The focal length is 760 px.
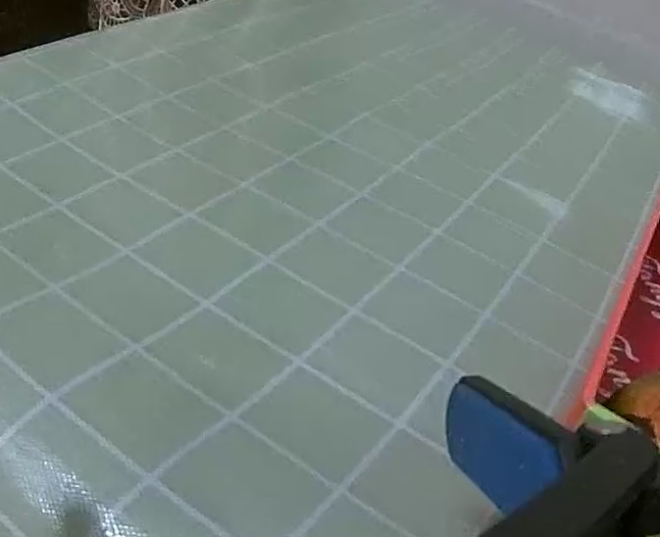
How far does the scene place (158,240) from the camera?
0.881 feet

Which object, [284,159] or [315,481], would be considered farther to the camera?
[284,159]

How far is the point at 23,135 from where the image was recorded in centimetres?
30.7

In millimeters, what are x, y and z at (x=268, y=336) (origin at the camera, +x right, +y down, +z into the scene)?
(-19, 21, 241)

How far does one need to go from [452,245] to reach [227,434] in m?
0.14

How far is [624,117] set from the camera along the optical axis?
0.47 metres

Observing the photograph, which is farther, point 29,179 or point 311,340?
point 29,179

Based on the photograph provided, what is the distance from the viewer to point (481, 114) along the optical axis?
419mm

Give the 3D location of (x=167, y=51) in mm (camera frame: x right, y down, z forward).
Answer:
(-89, -121, 406)

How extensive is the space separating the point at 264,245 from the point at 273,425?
0.09 meters

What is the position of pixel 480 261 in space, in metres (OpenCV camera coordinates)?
(0.060, -0.002, 0.300)

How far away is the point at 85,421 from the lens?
194mm

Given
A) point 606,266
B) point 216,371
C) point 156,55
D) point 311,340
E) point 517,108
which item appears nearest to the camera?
point 216,371

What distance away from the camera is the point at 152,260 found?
0.849 feet

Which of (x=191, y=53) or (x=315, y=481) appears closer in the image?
(x=315, y=481)

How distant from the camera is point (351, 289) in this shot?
0.27m

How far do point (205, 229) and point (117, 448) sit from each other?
0.11 metres

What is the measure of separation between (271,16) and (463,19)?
0.562 feet

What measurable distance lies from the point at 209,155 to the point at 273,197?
39mm

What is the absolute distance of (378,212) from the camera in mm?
313

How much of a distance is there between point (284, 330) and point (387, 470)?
61mm

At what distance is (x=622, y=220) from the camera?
35.2 cm

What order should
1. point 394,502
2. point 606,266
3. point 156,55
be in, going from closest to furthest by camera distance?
1. point 394,502
2. point 606,266
3. point 156,55
